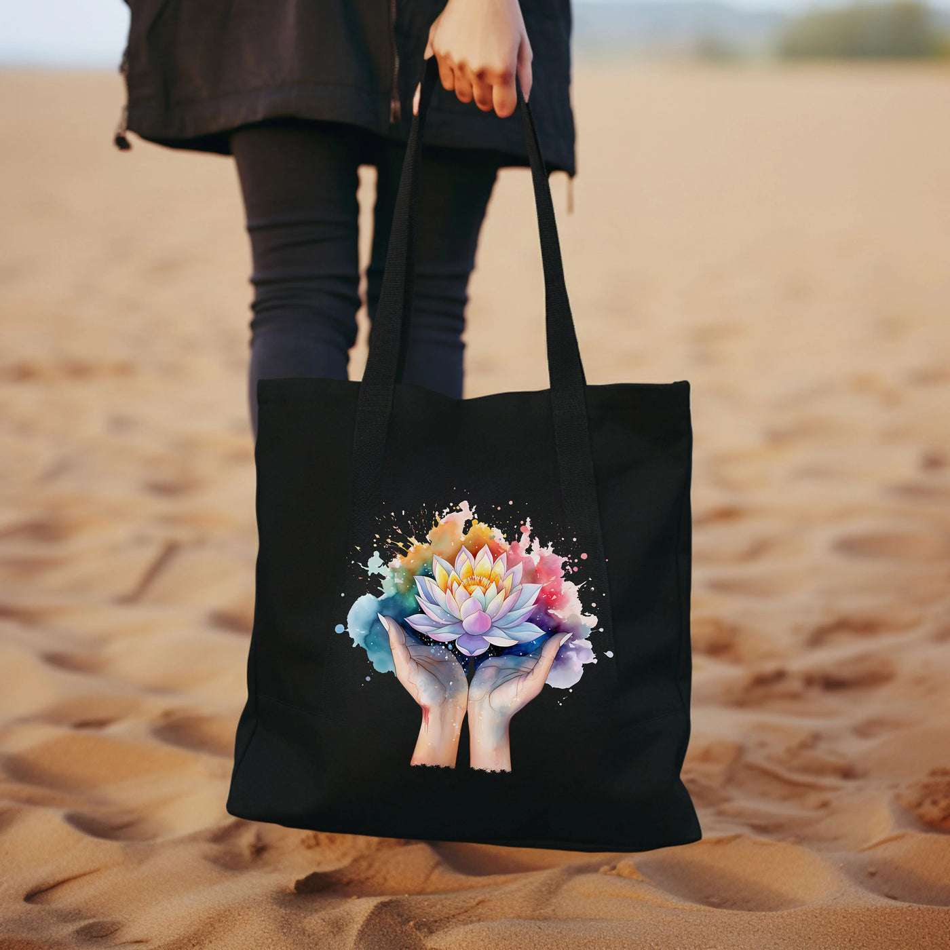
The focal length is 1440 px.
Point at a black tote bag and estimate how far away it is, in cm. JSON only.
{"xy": [472, 596], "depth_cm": 118.2}
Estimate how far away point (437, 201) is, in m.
1.442
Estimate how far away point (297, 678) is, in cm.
120.1
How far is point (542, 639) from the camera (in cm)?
118.2
